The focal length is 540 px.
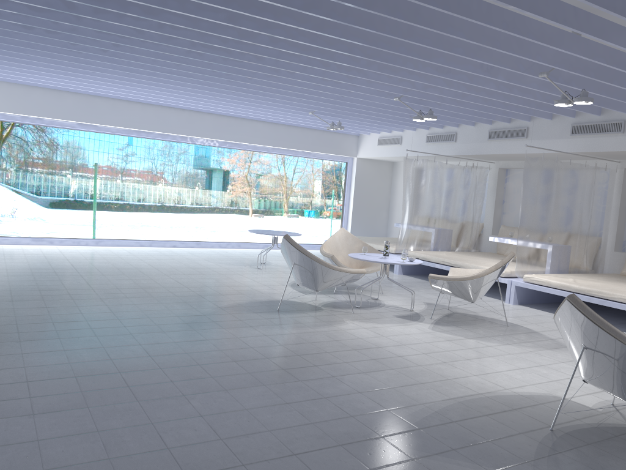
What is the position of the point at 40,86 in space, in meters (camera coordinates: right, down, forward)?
(-4.16, -2.26, 8.27)

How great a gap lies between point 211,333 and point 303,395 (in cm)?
138

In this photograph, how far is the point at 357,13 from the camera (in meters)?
4.07

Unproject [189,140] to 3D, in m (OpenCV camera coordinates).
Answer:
(-2.21, -1.69, 9.72)

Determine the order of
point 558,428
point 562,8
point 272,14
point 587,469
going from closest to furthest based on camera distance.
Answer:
point 587,469, point 558,428, point 562,8, point 272,14

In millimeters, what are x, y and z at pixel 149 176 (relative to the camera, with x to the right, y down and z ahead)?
(-3328, -1188, 11034)

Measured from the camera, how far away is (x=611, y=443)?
286 centimetres

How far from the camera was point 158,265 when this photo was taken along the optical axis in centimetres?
754

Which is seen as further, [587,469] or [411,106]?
[411,106]

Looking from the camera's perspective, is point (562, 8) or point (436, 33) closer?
point (562, 8)

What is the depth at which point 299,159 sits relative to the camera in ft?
41.9

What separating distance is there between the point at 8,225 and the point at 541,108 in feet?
29.7

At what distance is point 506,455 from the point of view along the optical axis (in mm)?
2621

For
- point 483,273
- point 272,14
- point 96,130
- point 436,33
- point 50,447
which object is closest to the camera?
point 50,447

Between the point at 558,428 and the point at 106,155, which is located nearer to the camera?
the point at 558,428

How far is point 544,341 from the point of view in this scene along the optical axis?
499cm

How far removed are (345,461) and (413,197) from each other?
6671mm

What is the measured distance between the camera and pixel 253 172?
1220 centimetres

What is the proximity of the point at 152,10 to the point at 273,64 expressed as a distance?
1.60m

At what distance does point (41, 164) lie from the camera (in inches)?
394

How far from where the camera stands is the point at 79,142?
1030 centimetres

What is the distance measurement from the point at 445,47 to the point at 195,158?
308 inches

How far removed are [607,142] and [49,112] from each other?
7.99 meters
